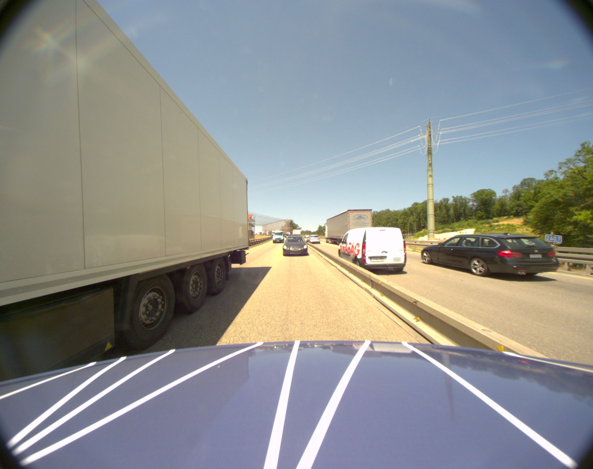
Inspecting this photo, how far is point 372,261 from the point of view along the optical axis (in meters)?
6.36

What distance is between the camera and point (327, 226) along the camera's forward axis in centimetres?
3608

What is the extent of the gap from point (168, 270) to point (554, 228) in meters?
69.4

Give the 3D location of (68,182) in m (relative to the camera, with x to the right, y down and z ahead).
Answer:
(-2.05, -0.49, 1.87)

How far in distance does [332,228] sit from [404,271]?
25476 millimetres

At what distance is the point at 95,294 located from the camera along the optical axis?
208 cm

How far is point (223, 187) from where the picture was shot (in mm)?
5853

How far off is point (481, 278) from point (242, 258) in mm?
8691

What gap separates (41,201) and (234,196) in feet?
18.0

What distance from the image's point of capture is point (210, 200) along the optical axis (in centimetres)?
497

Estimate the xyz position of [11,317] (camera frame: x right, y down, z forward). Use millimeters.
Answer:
(-1969, 558, 1434)

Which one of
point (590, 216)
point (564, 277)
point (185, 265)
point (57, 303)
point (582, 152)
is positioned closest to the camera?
point (57, 303)

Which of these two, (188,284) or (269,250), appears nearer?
(188,284)

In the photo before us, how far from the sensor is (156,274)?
3023 mm

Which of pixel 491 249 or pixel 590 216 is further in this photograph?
pixel 590 216

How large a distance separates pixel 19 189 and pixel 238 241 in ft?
19.1

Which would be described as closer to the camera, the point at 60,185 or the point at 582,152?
the point at 60,185

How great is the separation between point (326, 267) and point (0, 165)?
980cm

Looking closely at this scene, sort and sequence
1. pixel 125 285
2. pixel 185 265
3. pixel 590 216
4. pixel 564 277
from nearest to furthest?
1. pixel 125 285
2. pixel 185 265
3. pixel 564 277
4. pixel 590 216

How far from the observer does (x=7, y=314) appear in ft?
4.59

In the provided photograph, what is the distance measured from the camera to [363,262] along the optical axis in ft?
23.6

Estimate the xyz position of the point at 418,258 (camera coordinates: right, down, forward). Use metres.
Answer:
(3.46, 0.61, 5.95)

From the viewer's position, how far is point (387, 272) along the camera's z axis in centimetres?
591
